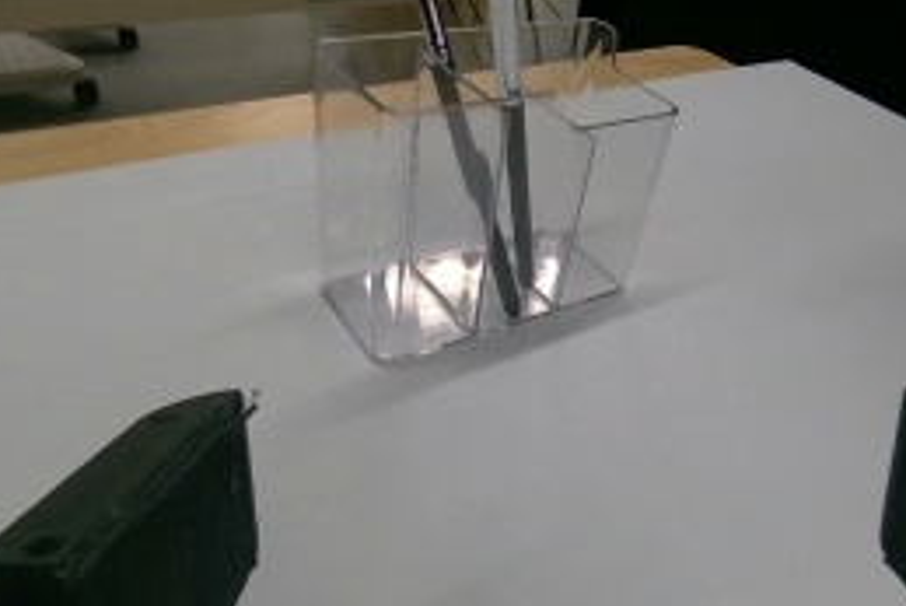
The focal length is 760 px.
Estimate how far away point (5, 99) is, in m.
1.669
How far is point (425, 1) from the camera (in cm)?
26.7
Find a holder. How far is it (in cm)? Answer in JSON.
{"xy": [435, 278], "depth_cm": 27.5}
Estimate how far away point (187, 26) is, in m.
2.143
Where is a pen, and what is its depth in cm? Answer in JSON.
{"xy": [470, 162], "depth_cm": 24.9}
